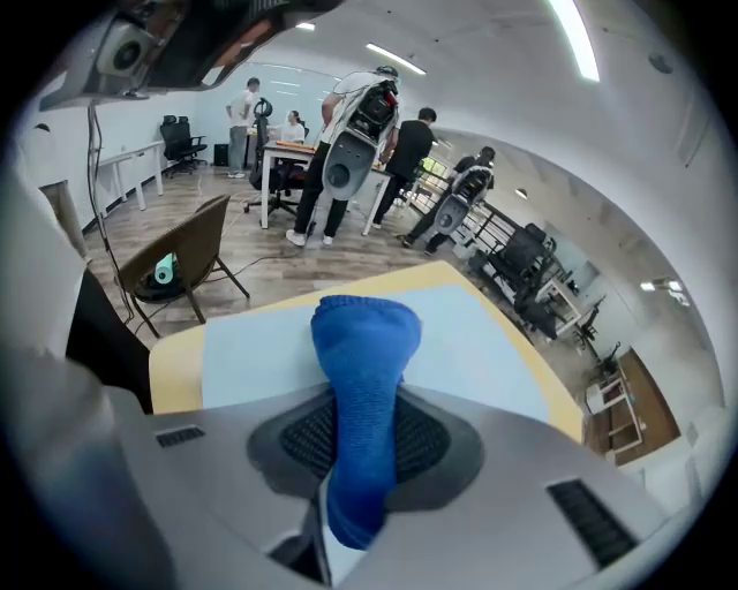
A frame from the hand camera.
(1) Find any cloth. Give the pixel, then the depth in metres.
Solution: (x=360, y=380), 0.09 m
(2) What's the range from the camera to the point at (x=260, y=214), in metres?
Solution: 1.71 m.
